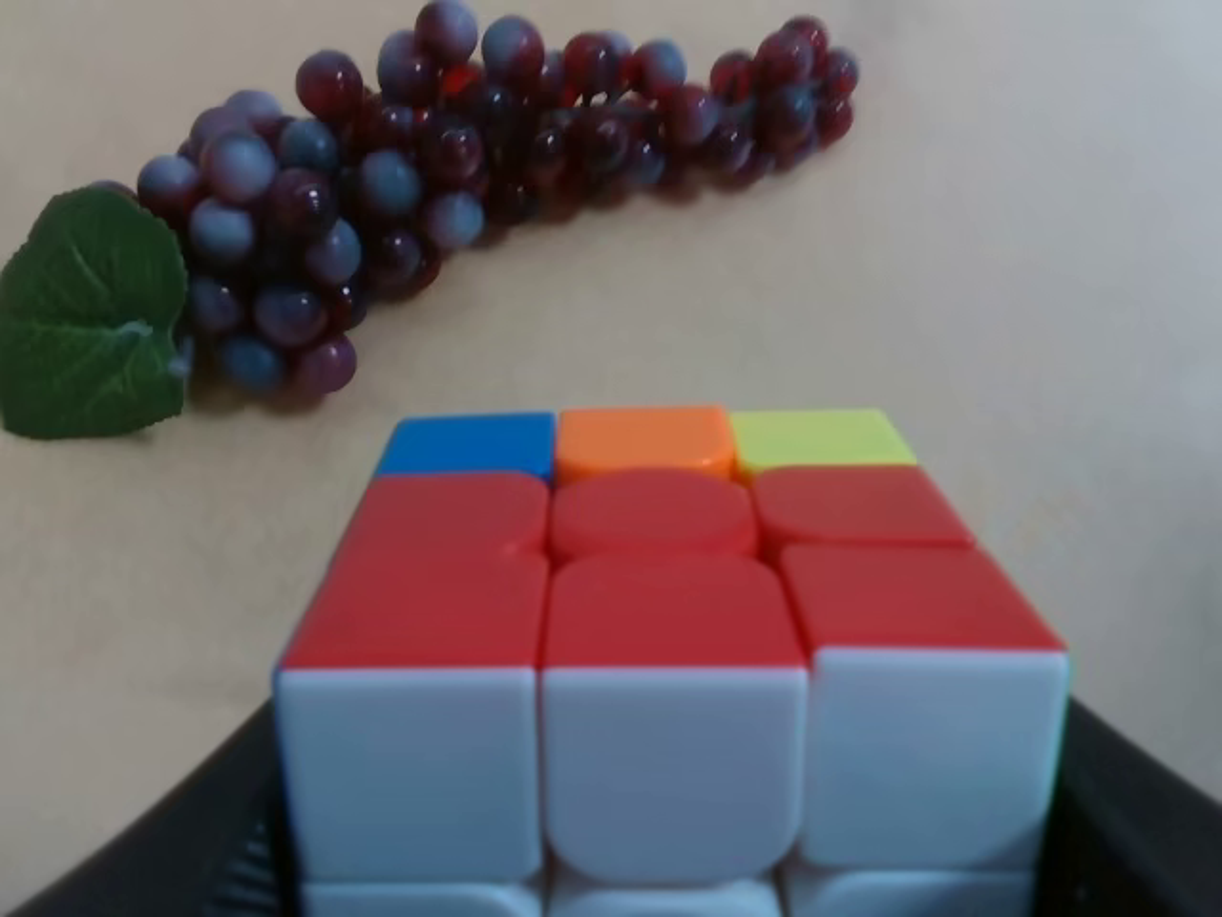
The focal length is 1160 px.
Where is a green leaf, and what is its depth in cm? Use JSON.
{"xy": [84, 318], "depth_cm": 29.6}
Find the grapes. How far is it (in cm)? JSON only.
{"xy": [497, 153], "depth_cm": 35.2}
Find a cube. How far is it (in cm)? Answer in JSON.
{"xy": [671, 648], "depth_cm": 8.1}
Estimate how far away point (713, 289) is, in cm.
37.8
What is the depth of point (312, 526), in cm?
31.9
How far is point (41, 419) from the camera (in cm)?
30.5
